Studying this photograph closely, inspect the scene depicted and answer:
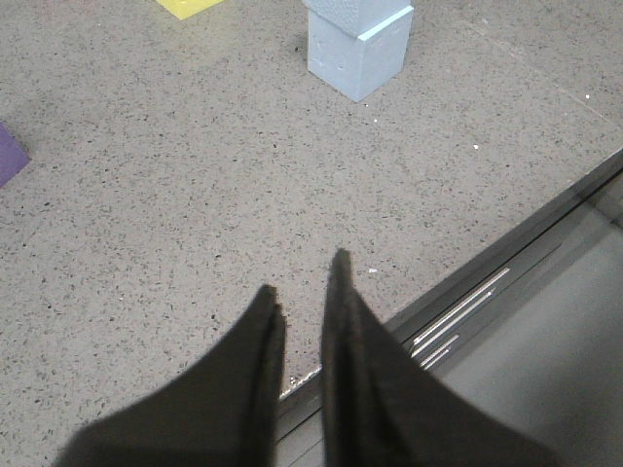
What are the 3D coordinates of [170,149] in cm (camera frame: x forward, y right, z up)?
(36.9, -10.9, 4.8)

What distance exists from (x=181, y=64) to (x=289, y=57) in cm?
9.6

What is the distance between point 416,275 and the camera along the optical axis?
12.21 inches

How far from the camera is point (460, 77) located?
41.7cm

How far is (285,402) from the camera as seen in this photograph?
0.898 feet

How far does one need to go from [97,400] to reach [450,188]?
0.26 metres

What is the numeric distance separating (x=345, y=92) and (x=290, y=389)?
24.2 centimetres

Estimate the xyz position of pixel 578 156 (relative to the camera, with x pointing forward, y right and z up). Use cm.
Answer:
(36.8, 20.3, 4.3)

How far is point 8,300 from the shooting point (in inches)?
11.77

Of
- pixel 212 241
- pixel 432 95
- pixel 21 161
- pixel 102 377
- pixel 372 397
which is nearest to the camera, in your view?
pixel 372 397

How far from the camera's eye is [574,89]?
40.9cm

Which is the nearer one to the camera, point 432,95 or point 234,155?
point 234,155

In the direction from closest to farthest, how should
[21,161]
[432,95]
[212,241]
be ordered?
[212,241]
[21,161]
[432,95]

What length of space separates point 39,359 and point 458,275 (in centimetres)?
26.6

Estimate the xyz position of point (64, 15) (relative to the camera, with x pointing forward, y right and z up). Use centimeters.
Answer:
(46.3, -23.8, 19.0)

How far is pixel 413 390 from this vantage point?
72 millimetres

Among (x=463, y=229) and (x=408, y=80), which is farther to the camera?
(x=408, y=80)

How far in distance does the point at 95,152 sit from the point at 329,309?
1.019 ft

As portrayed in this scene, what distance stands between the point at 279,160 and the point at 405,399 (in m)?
0.30

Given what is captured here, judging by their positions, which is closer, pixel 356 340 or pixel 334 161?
pixel 356 340

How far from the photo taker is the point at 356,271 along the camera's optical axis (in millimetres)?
311

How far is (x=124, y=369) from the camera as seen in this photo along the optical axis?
0.904 ft

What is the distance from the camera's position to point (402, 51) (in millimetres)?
400
